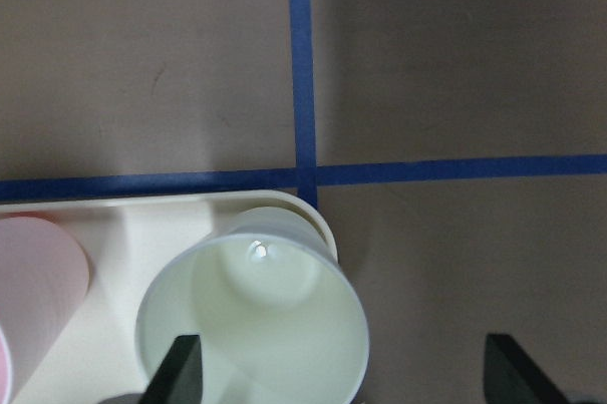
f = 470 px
Query: Is the cup at x=265, y=295 on the left or right of the gripper as seen in the photo?
Result: left
Query: Ignoring left-right and up-down, how far ahead of the fingers along the approach axis is the cup at x=265, y=295? (in mm) Leave out the unit.
Result: 78
